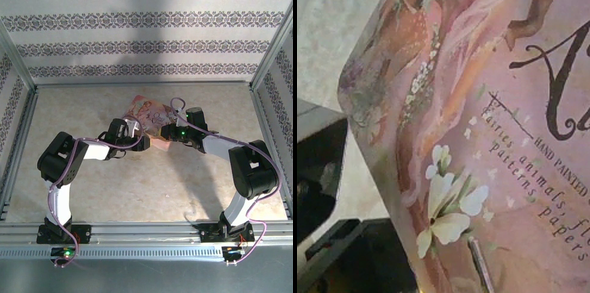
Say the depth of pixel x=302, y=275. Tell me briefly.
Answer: The image puts pixel x=302, y=275 at a depth of 0.176 metres.
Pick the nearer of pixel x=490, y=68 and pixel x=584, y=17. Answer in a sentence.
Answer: Between pixel x=490, y=68 and pixel x=584, y=17, the one more in the foreground is pixel x=584, y=17.
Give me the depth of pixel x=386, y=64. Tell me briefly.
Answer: From the lens, pixel x=386, y=64 is about 0.197 metres away.
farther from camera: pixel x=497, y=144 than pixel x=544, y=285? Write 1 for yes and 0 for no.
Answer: 1
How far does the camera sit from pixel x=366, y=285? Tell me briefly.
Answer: Pixel x=366, y=285 lies at roughly 0.199 metres from the camera.
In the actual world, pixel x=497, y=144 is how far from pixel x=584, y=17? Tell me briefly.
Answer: distance from pixel x=497, y=144 to pixel x=584, y=17 is roughly 0.040 metres
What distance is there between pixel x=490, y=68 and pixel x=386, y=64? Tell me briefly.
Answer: As the crow flies, pixel x=490, y=68 to pixel x=386, y=64 is 0.066 metres.
